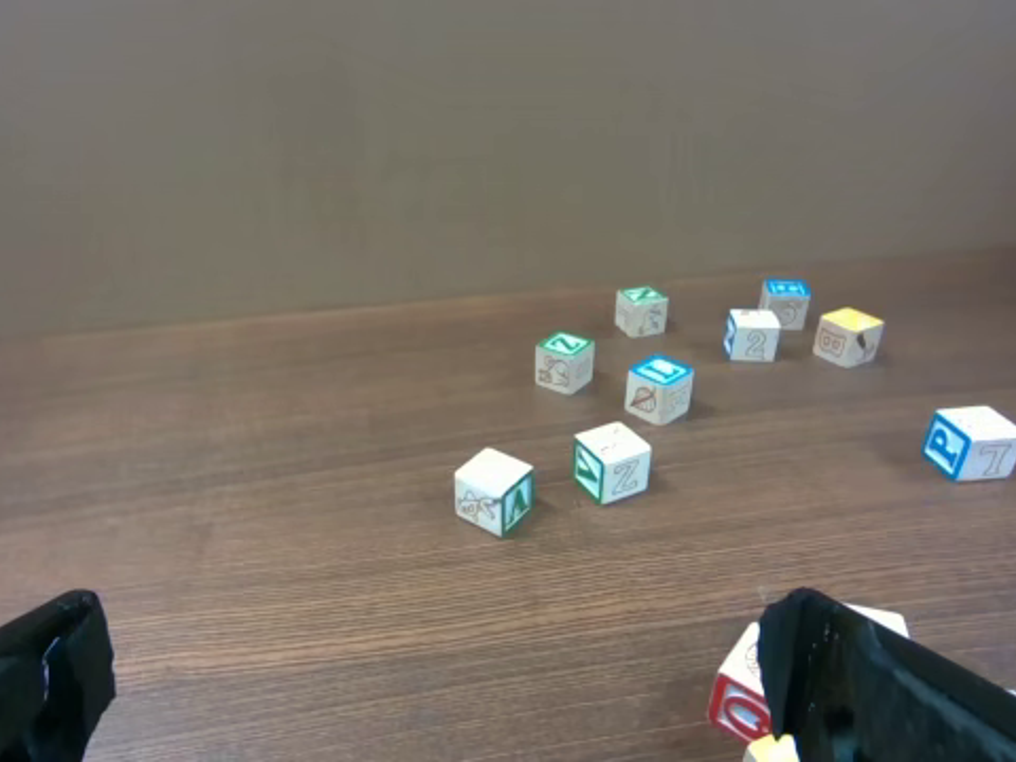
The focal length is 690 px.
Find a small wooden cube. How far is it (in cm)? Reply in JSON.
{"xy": [849, 335], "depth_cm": 47.4}
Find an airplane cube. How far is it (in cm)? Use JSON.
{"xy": [661, 377], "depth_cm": 42.6}
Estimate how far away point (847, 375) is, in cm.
47.3
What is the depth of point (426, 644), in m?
0.296
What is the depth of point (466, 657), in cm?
28.9
